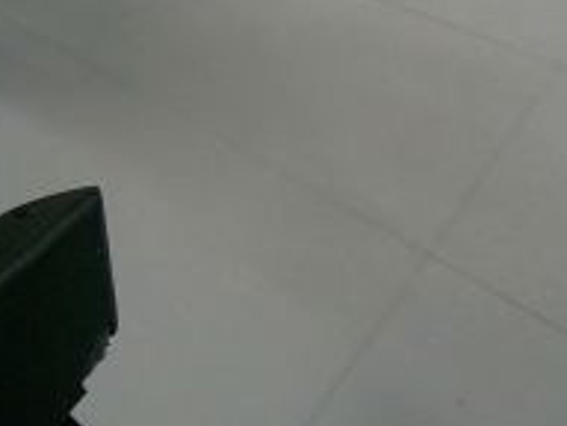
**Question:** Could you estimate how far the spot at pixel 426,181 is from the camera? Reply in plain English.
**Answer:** Estimated at 23.0 cm.

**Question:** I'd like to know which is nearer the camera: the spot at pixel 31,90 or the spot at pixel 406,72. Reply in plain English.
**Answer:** It looks like the spot at pixel 406,72 is nearer.

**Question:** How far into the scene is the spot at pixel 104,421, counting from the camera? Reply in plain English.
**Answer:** Depth: 22.4 cm.

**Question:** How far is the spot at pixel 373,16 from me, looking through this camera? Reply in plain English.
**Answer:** Its depth is about 27.8 cm.

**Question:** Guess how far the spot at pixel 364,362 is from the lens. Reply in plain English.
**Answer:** About 20.7 cm.

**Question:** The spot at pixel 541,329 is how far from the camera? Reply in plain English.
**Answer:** The depth is 19.3 cm.

